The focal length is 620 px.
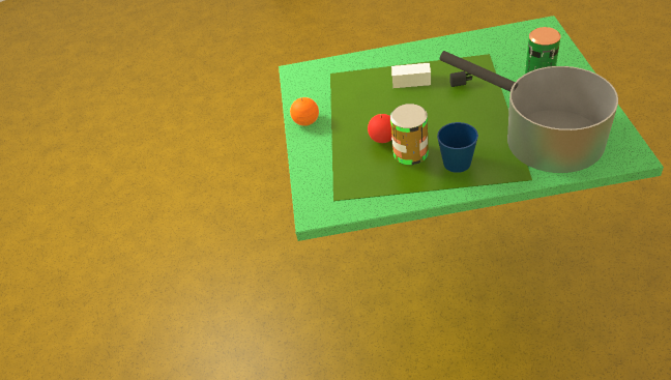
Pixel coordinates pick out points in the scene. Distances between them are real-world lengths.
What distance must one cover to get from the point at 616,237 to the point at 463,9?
54.74 inches

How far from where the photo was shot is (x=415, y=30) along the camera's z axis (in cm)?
275.1

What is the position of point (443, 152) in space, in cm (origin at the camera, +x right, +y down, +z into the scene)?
(21.6, -7.4, 123.5)

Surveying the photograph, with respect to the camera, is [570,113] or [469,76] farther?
[469,76]

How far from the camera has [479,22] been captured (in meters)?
2.729

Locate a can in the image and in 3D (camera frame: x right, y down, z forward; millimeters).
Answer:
(543, 49), at (449, -305, 1341)

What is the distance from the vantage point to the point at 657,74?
2334mm

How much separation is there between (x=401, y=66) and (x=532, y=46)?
0.991 feet

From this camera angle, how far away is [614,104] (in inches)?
47.16

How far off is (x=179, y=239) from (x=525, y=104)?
124.1cm

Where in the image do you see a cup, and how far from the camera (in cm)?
(457, 139), 127.7 cm

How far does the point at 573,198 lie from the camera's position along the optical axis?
6.466ft

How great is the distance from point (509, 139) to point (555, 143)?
0.119 metres

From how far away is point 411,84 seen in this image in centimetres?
147.6

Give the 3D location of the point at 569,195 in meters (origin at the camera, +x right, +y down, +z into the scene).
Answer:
(0.748, 0.017, 1.982)

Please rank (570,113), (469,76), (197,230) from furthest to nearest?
(197,230)
(469,76)
(570,113)

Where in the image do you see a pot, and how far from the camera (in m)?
(554,108), 1.348 m

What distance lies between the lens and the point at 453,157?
1.228 m

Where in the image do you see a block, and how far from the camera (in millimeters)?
[411,76], 1459 millimeters

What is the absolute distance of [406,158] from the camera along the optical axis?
4.205ft

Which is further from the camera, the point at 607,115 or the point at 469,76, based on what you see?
the point at 469,76
